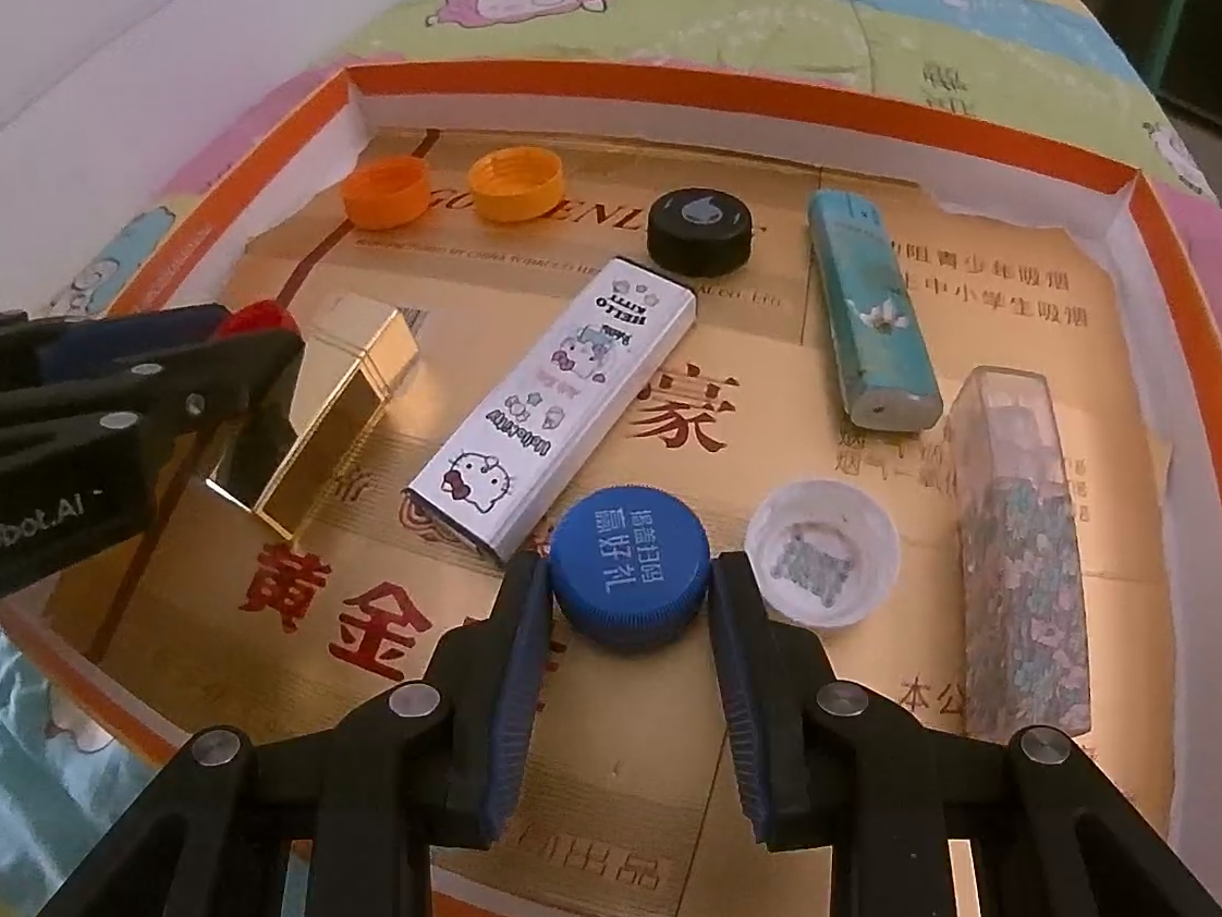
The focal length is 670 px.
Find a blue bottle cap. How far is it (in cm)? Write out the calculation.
Pixel: (632, 558)
Opposite edges: (629, 486), (629, 649)
Apparent size = 649 - 486 = 163 px
True size ≈ 3.1 cm
Depth = focal length * true size / apparent size = 670 * 3.1 / 163 = 12.7 cm
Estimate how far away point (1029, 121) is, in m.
0.25
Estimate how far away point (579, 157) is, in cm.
22.3
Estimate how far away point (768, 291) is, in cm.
17.7
